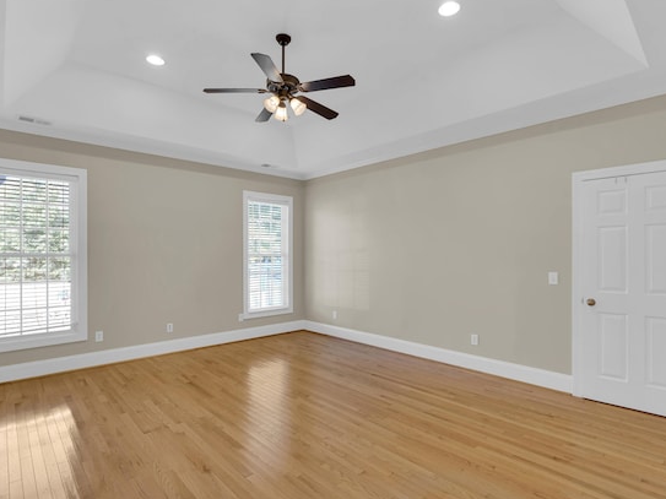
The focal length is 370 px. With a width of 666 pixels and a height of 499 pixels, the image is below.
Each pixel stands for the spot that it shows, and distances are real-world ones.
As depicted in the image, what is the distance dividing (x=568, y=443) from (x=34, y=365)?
214 inches

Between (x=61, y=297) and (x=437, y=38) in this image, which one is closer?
(x=437, y=38)

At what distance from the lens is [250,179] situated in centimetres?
621

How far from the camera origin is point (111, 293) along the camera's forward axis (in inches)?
188

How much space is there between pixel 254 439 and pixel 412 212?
359cm

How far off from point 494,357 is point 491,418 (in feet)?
4.27

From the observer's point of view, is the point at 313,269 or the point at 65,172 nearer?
the point at 65,172

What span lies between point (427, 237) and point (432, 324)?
3.88ft

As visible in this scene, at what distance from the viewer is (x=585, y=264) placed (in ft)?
12.0

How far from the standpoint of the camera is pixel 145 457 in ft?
8.22

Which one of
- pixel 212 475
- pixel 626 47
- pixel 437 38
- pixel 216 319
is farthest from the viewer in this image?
pixel 216 319

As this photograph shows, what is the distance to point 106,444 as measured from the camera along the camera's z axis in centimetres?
269

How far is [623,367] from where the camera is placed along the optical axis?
341 centimetres

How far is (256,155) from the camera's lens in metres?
5.60

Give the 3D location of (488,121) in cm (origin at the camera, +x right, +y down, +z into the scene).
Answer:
(175, -143, 414)

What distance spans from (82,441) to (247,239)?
12.5 feet

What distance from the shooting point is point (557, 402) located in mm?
3494

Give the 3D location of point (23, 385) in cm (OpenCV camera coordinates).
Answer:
(-337, 149, 395)

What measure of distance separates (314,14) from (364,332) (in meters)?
4.34

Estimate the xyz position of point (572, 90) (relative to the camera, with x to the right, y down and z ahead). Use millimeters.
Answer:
(2165, -1444, 3350)

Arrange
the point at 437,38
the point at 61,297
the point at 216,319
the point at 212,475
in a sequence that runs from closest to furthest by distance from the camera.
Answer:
the point at 212,475
the point at 437,38
the point at 61,297
the point at 216,319

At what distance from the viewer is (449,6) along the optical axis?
299cm

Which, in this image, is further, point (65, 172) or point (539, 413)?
point (65, 172)
